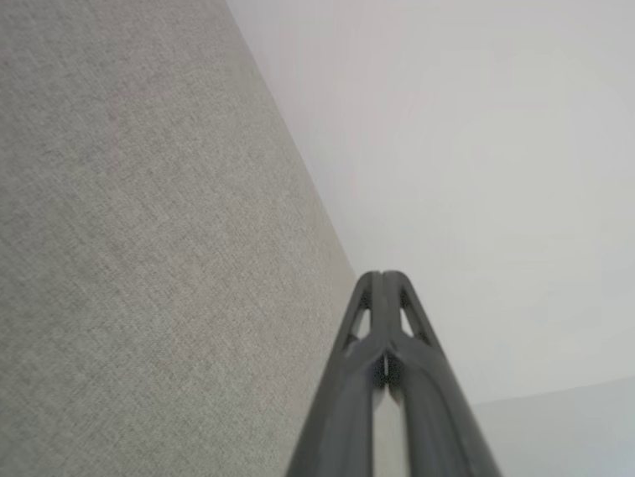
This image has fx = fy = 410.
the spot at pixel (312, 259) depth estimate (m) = 0.36
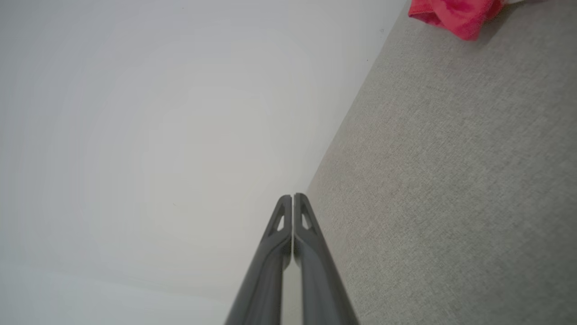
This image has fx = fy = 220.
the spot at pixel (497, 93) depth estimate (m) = 0.14
